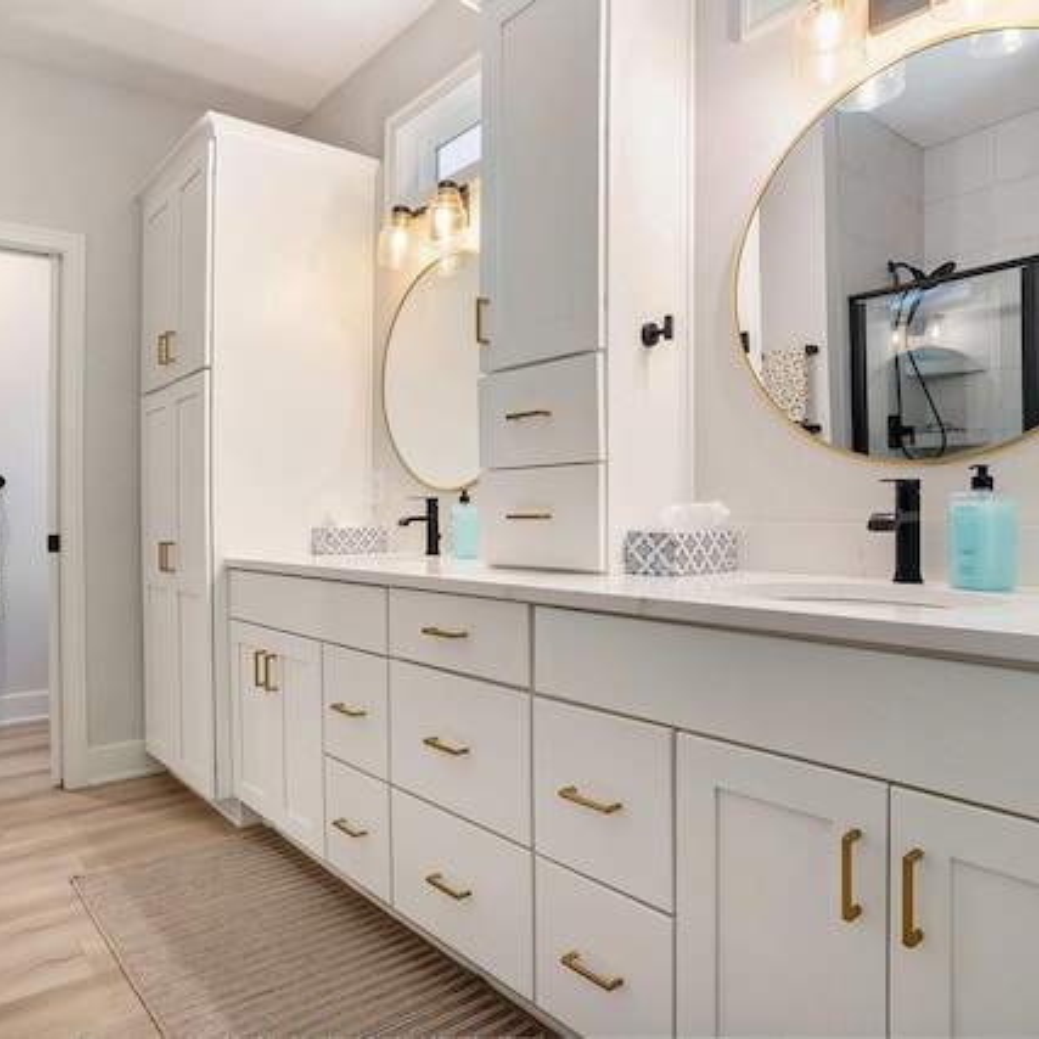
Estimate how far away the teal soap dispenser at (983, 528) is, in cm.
128.0
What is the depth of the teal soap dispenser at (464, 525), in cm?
231.9
